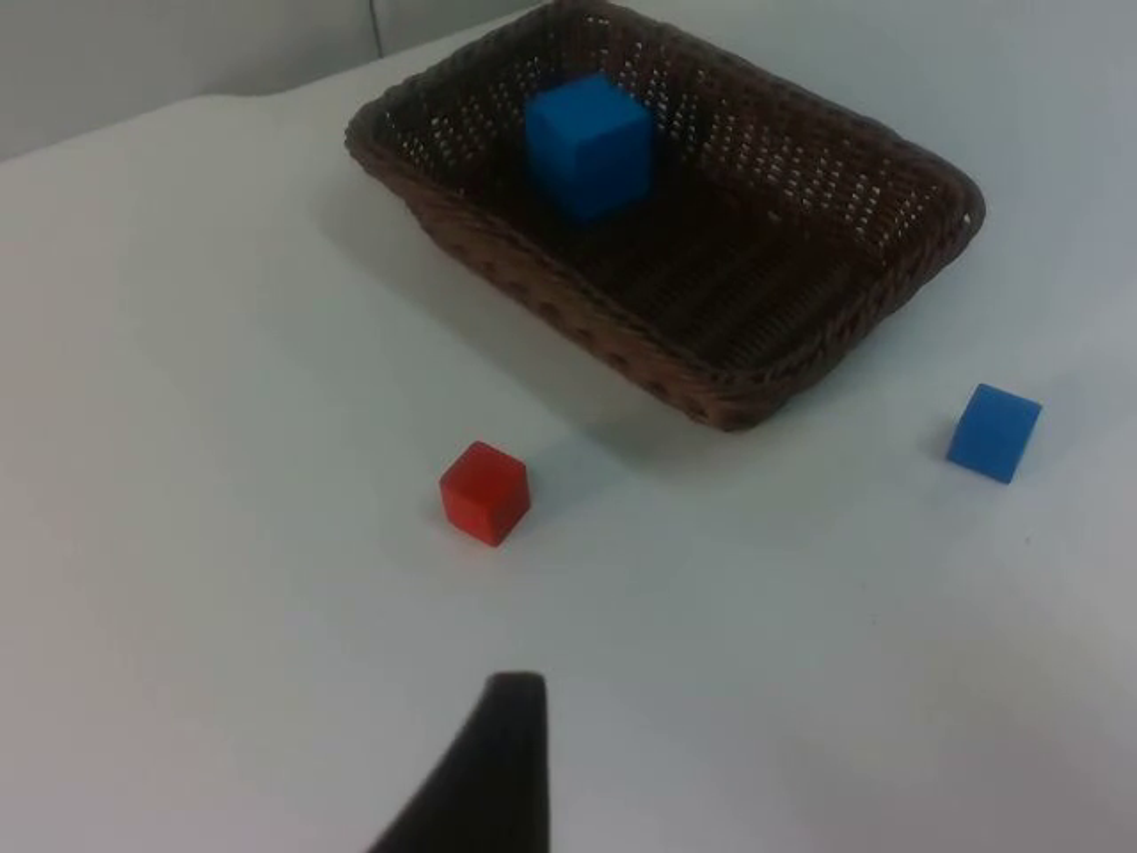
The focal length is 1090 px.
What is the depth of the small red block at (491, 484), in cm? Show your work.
Physical size: about 4.1 cm
Edge pixels: (457, 527), (513, 458)
Size in pixels = sqrt((513 - 457)^2 + (527 - 458)^2) = 89 px
Depth = focal length * physical size / size in pixels = 1090 * 4.1 / 89 = 50.2 cm
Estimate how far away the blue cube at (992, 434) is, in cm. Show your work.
Physical size: about 3.8 cm
Edge pixels: (977, 472), (1009, 393)
Size in pixels = sqrt((1009 - 977)^2 + (472 - 393)^2) = 85 px
Depth = focal length * physical size / size in pixels = 1090 * 3.8 / 85 = 48.7 cm
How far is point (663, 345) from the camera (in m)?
0.468
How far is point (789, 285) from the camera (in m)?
0.567
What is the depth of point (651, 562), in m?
0.473
